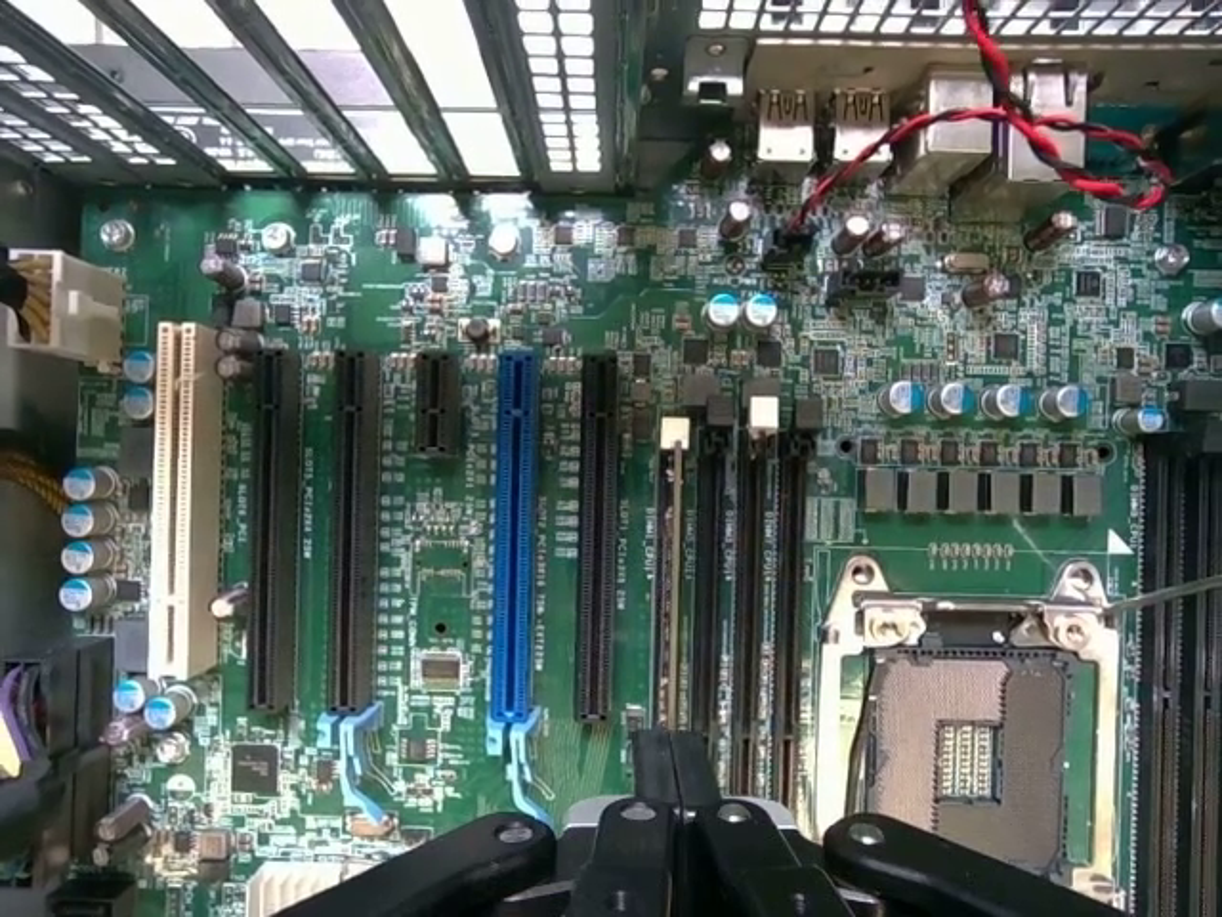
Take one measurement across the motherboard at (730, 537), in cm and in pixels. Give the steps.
Real span ≈ 27.1 cm
Edge pixels: (72, 546), (1143, 532)
Span in the image = √((1143 - 72)² + (546 - 532)²) = 1071 px
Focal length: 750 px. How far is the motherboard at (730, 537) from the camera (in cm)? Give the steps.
Depth = focal length · real span / span in the image = 750 · 27.1 / 1071 = 19.0 cm
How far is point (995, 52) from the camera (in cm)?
8.5
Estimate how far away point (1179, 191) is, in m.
0.19
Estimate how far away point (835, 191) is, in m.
0.19
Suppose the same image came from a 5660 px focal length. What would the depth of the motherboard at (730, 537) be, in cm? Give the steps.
Depth = focal length · real span / span in the image = 5660 · 27.1 / 1071 = 143.2 cm
